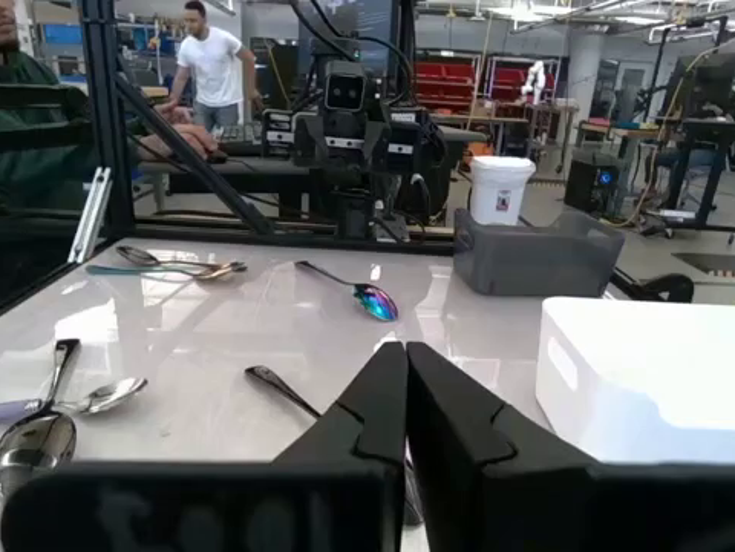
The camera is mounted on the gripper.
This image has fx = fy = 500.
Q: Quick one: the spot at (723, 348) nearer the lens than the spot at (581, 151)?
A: Yes
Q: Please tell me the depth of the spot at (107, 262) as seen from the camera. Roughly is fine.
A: ~648 millimetres
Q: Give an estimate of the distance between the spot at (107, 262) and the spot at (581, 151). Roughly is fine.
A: ~4167 millimetres
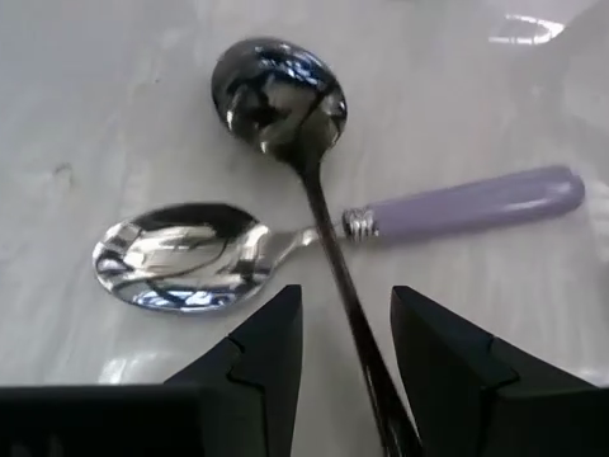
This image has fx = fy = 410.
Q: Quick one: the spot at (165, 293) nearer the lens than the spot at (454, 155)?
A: Yes
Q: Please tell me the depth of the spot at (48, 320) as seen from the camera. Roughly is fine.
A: ~123 millimetres
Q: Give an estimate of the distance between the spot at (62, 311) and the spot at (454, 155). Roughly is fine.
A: ~147 millimetres
